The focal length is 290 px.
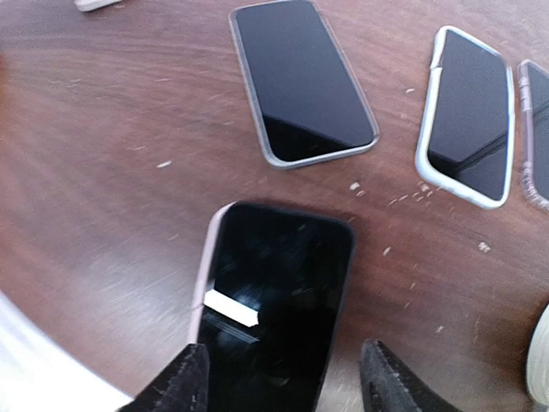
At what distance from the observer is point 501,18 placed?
0.711 ft

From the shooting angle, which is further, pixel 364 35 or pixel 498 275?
pixel 364 35

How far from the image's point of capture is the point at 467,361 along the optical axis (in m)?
0.148

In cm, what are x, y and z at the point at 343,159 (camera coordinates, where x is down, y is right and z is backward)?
(-2.8, 4.1, -17.8)

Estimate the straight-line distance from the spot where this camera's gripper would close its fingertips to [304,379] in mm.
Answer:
60

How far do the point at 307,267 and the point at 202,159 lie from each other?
0.305ft

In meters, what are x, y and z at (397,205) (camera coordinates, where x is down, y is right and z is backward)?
(0.001, 0.074, -0.172)

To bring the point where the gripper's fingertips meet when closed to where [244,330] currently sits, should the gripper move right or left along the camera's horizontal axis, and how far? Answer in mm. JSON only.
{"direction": "left", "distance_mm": 20}

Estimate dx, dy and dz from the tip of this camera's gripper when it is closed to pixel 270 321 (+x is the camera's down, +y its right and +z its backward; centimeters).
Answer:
(0.6, -0.6, -4.9)

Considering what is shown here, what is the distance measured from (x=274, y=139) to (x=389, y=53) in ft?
0.402

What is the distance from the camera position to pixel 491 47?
0.671 ft

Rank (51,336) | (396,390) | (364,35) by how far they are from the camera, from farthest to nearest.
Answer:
(364,35) → (51,336) → (396,390)

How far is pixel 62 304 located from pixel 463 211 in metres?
0.286

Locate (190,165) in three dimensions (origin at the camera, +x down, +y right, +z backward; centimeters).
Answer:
(-2.5, -5.6, -17.8)

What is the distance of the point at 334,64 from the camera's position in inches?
7.30

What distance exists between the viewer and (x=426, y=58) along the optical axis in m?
0.197

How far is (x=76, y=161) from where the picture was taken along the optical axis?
7.08 inches

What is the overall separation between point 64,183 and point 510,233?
1.092 ft

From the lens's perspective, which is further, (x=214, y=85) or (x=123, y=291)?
(x=214, y=85)

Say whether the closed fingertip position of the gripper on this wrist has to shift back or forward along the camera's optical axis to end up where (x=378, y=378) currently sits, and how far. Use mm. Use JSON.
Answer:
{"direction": "back", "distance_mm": 24}

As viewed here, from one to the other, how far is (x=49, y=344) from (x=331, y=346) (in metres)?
0.199

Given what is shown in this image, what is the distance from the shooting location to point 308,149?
0.558 ft

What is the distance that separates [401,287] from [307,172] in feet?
0.299

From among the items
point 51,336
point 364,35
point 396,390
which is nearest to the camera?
point 396,390

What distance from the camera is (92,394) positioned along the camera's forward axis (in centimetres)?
14.3

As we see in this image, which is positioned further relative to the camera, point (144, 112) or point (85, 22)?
point (85, 22)

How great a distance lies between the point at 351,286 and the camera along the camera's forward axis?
0.531ft
